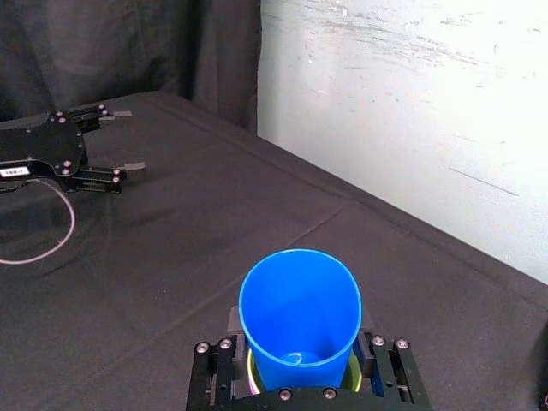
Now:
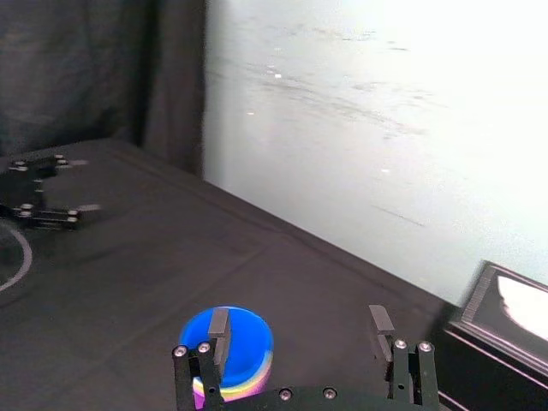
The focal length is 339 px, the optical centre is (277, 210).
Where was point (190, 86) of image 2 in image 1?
[243, 30]
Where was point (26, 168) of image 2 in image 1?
[64, 119]
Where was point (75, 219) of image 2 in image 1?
[118, 179]
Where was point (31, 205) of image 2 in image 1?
[70, 163]
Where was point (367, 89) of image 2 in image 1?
[460, 23]
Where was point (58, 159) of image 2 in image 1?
[101, 110]
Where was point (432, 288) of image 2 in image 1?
[519, 268]
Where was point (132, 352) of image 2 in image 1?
[184, 333]
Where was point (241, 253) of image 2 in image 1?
[303, 222]
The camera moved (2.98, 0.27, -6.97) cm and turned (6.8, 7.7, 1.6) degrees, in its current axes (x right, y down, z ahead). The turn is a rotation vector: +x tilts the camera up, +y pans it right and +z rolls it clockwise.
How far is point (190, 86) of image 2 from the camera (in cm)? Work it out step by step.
Match in image 1: (243, 30)
Lens distortion: small
Corrected for the turn = (243, 30) rotated by (-6.8, -7.7, -1.6) degrees = (195, 77)
Disparity in y = 77 - 86 = -9 px, too small to triangulate
Depth by eye ~ 84.3 cm
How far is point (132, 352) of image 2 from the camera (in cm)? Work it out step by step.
Match in image 1: (184, 333)
Lens distortion: small
Corrected for the turn = (184, 333) rotated by (-6.8, -7.7, -1.6) degrees = (131, 392)
Disparity in y = 392 - 352 = 40 px
Pixels from centre = 392 - 210 = 182 px
Depth = (focal length * move down - pixels from centre * move ahead) / disparity = (339 * 0.27 - 182 * (-6.97)) / 40 = (91.53 - (-1268.54)) / 40 = 1360.07 / 40 = 34.0 cm
